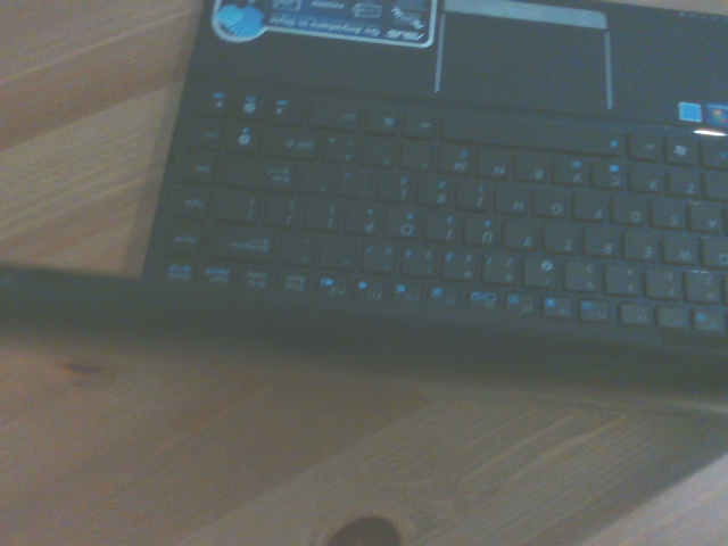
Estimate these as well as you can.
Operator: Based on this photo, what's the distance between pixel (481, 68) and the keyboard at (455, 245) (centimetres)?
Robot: 9.7 cm
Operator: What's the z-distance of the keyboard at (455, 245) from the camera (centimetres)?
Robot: 31.5 cm
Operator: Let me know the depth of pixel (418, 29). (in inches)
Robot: 13.9 in
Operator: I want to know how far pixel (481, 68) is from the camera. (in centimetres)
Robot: 34.7 cm
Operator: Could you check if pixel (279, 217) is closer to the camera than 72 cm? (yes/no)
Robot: Yes
